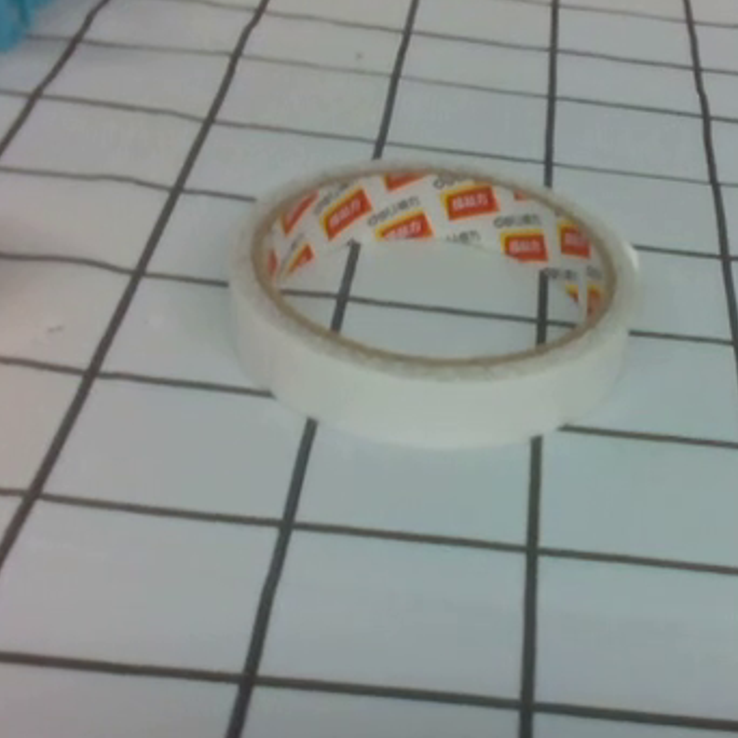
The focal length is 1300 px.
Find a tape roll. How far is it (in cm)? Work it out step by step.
Pixel: (434, 301)
Edge pixels: (229, 267), (625, 346)
Apparent span = √((625 − 229)² + (346 − 267)²) = 404 px
Physical span ≈ 9.0 cm
Depth = focal length × physical span ÷ apparent span = 1300 × 9.0 ÷ 404 = 29.0 cm
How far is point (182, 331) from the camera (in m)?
0.297
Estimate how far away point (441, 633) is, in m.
0.241
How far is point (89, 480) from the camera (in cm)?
25.7
